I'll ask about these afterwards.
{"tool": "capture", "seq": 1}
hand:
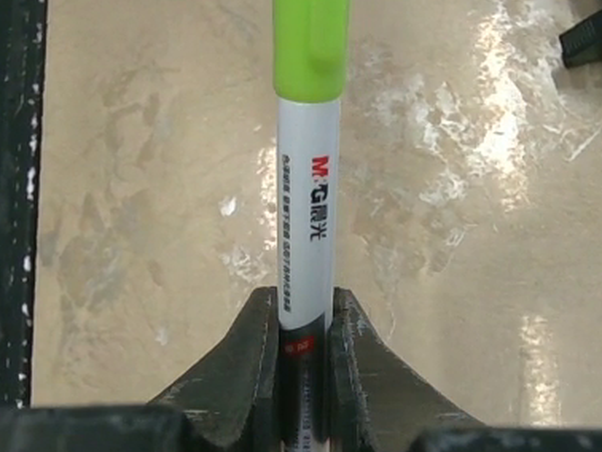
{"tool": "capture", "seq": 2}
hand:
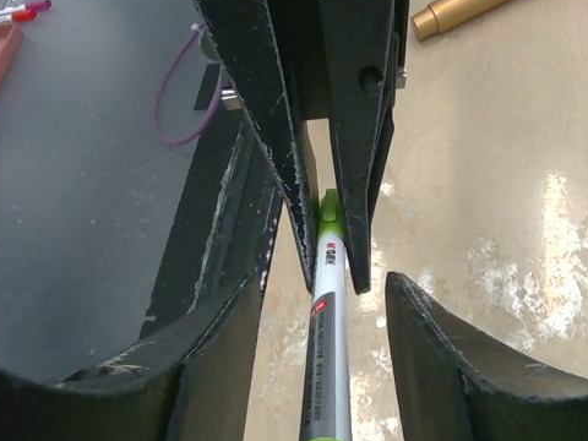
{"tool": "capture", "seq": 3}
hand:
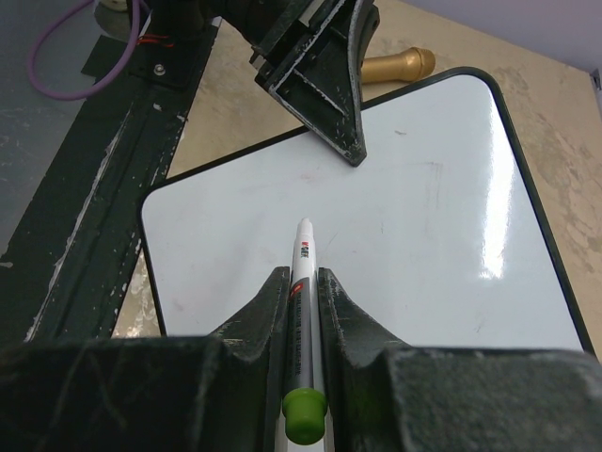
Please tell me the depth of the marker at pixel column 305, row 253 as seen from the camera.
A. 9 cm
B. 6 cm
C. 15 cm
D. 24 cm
C. 15 cm
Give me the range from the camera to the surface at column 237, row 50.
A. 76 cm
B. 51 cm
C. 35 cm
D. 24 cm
B. 51 cm
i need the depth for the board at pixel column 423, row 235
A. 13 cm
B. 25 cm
B. 25 cm
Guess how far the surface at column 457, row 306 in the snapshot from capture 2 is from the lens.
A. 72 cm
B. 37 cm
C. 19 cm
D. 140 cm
B. 37 cm
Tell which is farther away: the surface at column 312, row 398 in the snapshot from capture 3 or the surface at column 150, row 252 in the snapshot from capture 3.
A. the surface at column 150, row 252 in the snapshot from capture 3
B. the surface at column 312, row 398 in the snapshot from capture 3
A. the surface at column 150, row 252 in the snapshot from capture 3
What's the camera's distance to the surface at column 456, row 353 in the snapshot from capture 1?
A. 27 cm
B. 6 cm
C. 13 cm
A. 27 cm
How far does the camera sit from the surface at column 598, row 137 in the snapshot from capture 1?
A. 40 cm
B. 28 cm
B. 28 cm
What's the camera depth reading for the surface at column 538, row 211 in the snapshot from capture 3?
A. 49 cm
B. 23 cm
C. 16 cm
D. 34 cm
B. 23 cm
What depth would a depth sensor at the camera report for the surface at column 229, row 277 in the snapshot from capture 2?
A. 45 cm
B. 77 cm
A. 45 cm
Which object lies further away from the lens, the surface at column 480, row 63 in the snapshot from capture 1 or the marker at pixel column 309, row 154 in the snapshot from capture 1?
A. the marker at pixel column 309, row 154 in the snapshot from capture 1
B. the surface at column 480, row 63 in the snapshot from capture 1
B. the surface at column 480, row 63 in the snapshot from capture 1
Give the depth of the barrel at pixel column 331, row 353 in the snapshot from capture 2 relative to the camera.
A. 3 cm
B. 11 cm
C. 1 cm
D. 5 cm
B. 11 cm
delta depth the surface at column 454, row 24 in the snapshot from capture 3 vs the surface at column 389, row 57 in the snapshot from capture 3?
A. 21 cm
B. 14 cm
B. 14 cm
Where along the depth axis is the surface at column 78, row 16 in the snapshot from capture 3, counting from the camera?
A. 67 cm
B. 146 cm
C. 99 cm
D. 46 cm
D. 46 cm
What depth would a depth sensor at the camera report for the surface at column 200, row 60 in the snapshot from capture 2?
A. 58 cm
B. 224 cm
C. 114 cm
A. 58 cm
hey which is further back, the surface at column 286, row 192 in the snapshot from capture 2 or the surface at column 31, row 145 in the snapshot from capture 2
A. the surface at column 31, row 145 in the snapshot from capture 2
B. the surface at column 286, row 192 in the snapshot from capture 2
A. the surface at column 31, row 145 in the snapshot from capture 2
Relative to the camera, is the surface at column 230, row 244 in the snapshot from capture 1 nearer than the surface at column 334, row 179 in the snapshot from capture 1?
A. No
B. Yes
A. No
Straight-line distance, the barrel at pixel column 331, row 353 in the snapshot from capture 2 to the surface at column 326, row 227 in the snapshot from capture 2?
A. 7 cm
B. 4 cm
A. 7 cm
